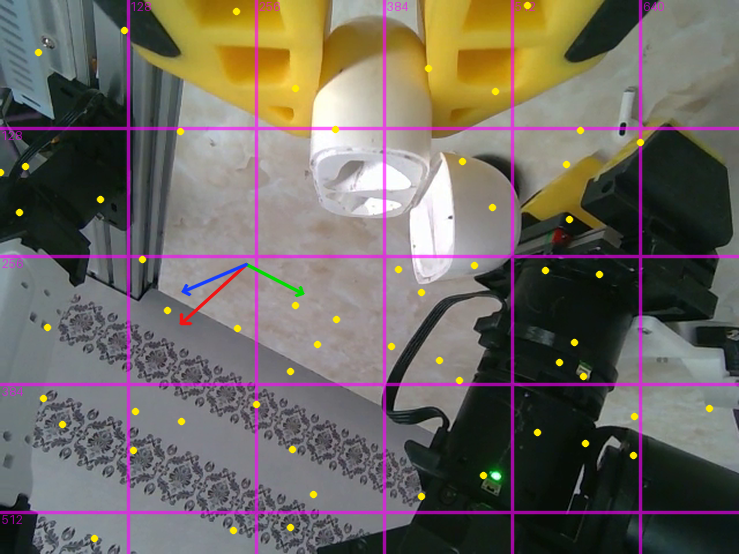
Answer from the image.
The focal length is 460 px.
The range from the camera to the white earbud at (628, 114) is 10.1 inches.
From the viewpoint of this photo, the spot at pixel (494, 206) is 3.0 inches away.
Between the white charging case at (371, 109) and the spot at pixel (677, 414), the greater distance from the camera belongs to the spot at pixel (677, 414).
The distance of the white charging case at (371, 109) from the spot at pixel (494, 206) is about 1.0 inches.
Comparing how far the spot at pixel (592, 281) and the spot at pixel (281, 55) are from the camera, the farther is the spot at pixel (592, 281).
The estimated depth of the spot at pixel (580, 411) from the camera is 7.4 inches.
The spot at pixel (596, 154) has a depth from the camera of 11.2 inches.
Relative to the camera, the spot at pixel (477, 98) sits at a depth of 2.9 inches.
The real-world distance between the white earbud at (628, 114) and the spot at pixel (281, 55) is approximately 9.9 inches.
